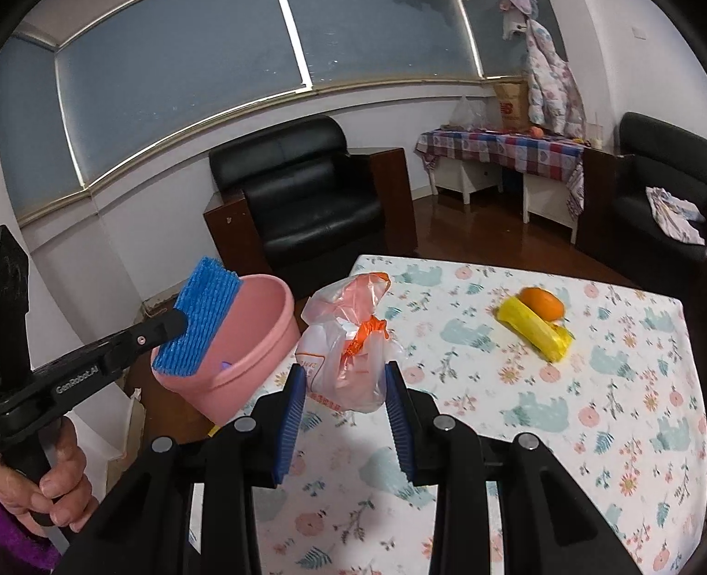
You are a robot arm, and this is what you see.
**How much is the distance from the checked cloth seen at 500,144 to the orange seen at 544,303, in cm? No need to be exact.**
Approx. 149 cm

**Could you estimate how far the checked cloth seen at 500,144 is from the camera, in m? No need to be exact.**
Approx. 1.31 m

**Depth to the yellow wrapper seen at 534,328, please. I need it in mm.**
Approx. 241 mm

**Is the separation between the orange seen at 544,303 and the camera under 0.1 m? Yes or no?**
No

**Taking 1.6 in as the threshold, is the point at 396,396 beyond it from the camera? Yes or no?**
Yes

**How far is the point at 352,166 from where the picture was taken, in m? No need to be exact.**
Approx. 1.29 m

